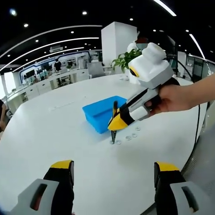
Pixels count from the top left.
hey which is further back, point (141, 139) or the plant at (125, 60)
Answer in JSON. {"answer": "plant at (125, 60)"}
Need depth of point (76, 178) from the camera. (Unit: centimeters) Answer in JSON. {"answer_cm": 16.4}
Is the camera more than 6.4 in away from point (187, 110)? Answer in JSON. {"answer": true}
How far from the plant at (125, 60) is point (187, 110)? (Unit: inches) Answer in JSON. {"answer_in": 22.5}
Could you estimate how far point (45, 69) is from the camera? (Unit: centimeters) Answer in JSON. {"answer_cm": 397.7}
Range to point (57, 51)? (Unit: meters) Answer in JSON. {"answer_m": 3.995}
